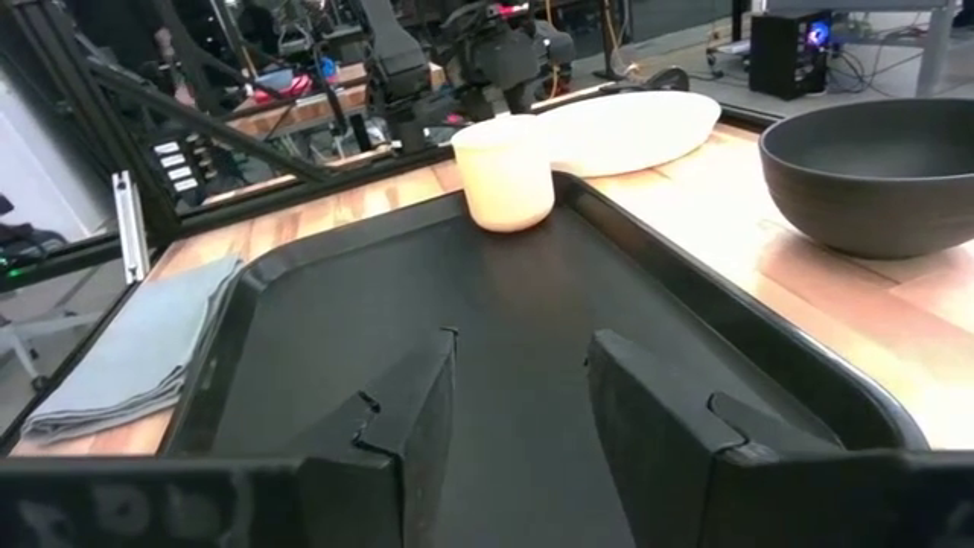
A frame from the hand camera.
(1) Given the gripper's current pointing direction, how far ahead of the fingertips is the tray at pixel (518, 382)?
[1] 16.8 cm [2] 25.6 cm
Solution: [1] 16.8 cm
(2) aligned with the tray at pixel (518, 382) within 5 cm?
[1] No [2] Yes
Solution: [1] No
